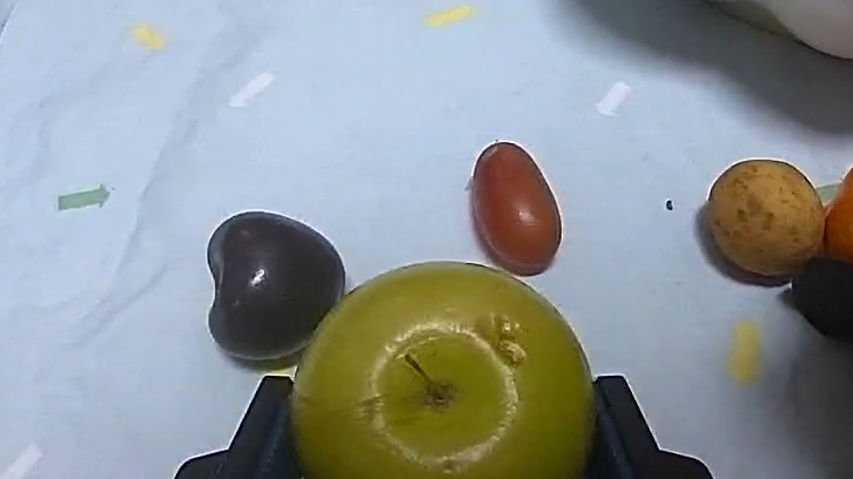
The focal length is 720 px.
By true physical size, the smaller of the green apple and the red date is the red date.
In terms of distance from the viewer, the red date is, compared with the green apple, farther.
